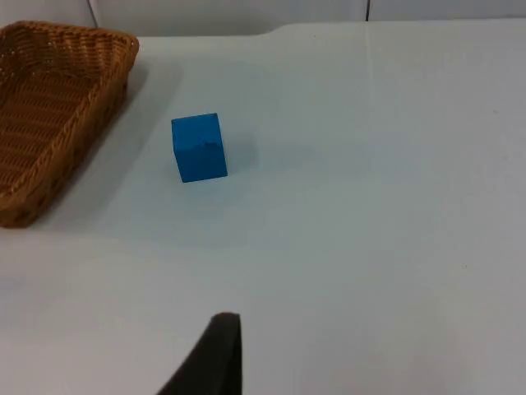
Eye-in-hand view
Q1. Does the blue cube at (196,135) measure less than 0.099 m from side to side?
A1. Yes.

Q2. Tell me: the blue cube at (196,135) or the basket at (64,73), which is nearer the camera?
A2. blue cube

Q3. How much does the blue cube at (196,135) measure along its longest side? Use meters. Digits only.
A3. 0.066

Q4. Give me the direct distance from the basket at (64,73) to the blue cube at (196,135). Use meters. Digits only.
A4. 0.260

